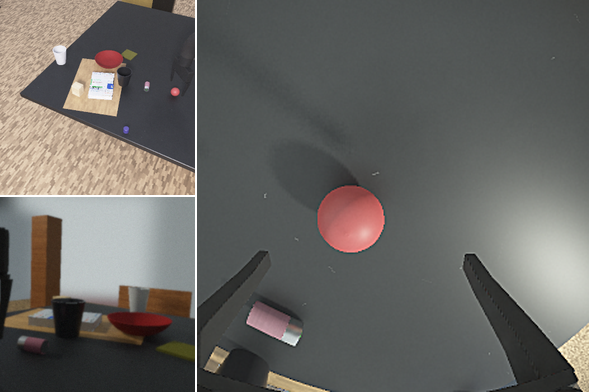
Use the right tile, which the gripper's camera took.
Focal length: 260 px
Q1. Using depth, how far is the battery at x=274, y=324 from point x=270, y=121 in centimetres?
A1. 17.3 cm.

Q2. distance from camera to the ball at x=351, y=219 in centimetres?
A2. 14.4 cm.

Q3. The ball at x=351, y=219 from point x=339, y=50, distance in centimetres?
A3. 10.8 cm.

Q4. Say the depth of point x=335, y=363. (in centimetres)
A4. 25.0 cm.

